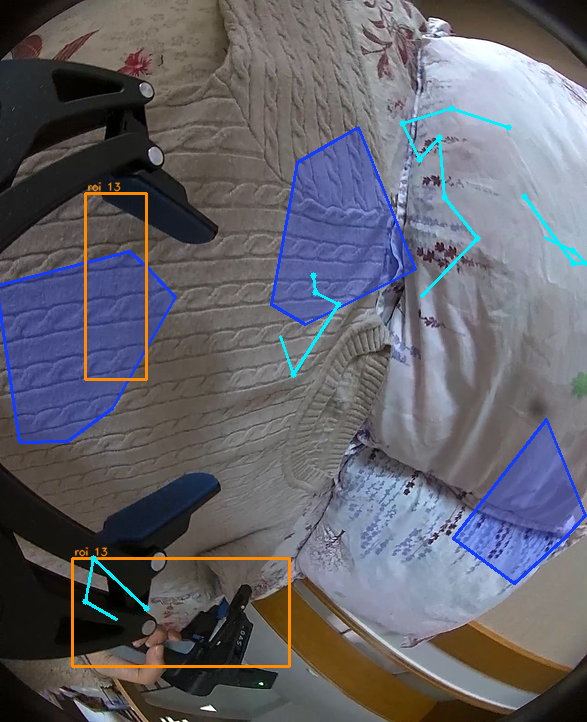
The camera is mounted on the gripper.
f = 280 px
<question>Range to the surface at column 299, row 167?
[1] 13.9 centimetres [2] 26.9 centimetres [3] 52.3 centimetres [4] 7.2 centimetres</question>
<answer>1</answer>
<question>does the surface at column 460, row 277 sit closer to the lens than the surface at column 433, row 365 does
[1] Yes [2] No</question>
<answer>1</answer>
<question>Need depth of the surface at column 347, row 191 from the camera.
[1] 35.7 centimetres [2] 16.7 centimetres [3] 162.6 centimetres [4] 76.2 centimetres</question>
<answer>2</answer>
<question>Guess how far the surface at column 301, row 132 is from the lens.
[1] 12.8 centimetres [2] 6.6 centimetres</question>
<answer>1</answer>
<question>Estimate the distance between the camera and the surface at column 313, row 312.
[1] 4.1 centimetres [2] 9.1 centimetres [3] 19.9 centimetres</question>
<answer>3</answer>
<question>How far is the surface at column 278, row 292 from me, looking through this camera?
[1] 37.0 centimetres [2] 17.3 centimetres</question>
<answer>2</answer>
